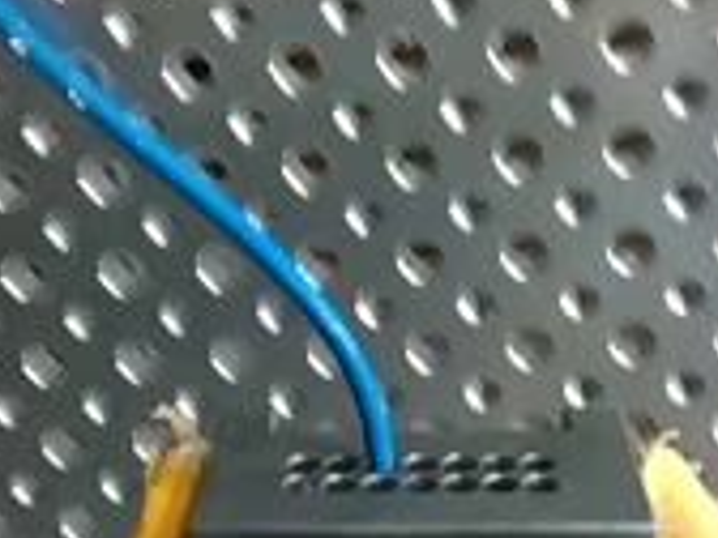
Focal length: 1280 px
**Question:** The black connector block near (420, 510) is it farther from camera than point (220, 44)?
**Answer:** no

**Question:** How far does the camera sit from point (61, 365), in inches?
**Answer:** about 10.6 in

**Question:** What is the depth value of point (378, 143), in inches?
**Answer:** about 9.5 in

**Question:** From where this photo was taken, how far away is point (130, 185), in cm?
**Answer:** about 25.1 cm

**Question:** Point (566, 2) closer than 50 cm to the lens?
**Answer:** yes

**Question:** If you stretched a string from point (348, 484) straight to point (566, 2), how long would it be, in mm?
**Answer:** about 129 mm

